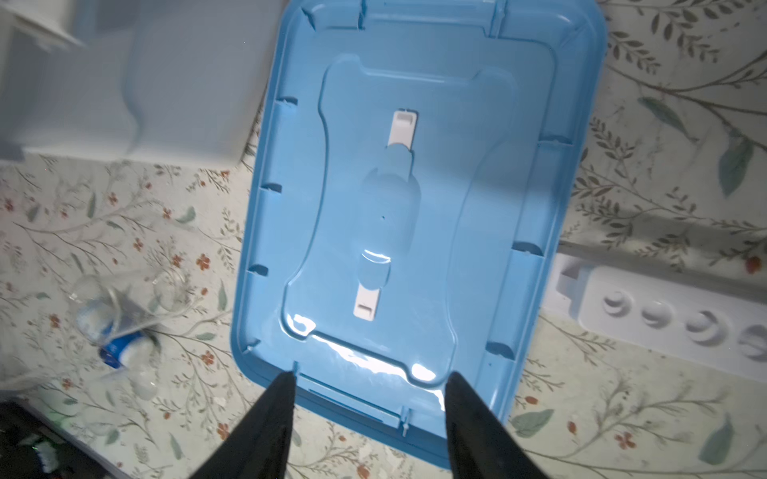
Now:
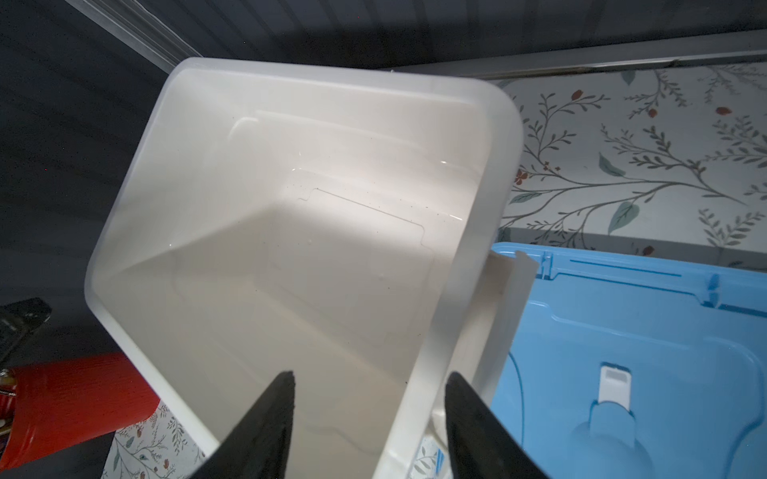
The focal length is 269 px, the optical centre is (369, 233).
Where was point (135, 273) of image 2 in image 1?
out of view
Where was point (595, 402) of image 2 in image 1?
[386, 146]
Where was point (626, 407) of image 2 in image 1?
[408, 146]
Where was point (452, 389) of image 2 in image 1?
on the gripper
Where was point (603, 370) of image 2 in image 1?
[395, 113]
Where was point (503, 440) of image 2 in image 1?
on the gripper
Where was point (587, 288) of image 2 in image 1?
[395, 33]
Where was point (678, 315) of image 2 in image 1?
[465, 50]
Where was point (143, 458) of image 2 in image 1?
out of view
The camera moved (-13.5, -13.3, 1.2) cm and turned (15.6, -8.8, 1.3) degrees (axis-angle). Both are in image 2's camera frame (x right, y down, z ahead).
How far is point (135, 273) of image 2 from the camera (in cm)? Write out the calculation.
Match in image 1: out of view, so can't triangulate
Depth ≈ 27.7 cm
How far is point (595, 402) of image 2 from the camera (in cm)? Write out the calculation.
Match in image 1: (386, 146)
Lens distortion: small, but non-square pixels can throw off triangulation
Depth ≈ 21.6 cm
